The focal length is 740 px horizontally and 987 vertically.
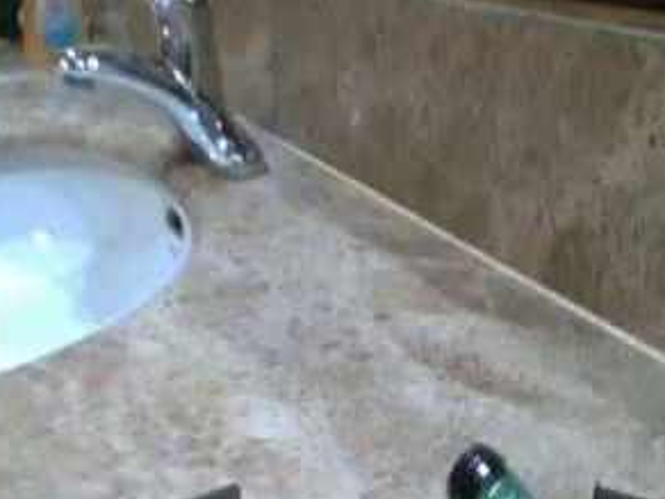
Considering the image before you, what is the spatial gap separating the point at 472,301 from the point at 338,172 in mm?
229

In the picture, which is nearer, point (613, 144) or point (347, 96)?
point (613, 144)

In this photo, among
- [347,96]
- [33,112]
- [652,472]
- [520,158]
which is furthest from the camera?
[33,112]

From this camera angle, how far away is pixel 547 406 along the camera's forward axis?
35.1cm

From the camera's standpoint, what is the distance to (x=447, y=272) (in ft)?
1.55

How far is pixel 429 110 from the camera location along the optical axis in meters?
0.52

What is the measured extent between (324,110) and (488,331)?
0.949ft

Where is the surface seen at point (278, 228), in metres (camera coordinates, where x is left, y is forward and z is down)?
(0.038, 0.549, -0.011)

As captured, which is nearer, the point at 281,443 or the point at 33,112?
the point at 281,443

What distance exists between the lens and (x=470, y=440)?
1.094ft

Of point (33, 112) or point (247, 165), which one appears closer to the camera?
point (247, 165)

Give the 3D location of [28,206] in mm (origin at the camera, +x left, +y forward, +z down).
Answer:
(281, 708, -30)

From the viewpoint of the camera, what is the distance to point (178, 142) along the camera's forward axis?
2.416ft

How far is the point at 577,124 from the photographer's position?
1.336 feet

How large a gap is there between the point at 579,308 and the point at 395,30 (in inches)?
8.55

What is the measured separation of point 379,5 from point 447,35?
0.276ft

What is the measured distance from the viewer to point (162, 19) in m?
0.66

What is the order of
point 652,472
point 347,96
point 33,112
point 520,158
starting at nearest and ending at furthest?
point 652,472 < point 520,158 < point 347,96 < point 33,112

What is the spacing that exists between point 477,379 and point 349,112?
28.2 cm

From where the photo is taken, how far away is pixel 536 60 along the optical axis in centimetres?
42.9

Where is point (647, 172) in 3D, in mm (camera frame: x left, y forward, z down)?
(-161, 370, -30)

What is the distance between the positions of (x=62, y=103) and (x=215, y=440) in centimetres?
64.7

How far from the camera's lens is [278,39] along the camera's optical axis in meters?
0.71
